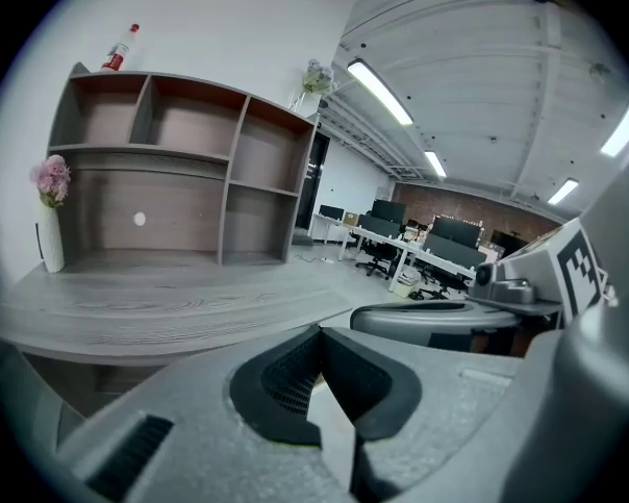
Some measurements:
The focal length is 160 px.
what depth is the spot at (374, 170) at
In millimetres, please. Approximately 4248 millimetres.
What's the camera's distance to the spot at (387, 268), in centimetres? Approximately 320.7 centimetres.
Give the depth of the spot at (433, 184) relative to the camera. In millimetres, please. Approximately 3866 millimetres.
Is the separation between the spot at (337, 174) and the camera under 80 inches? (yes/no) No.
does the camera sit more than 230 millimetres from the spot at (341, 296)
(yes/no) Yes.
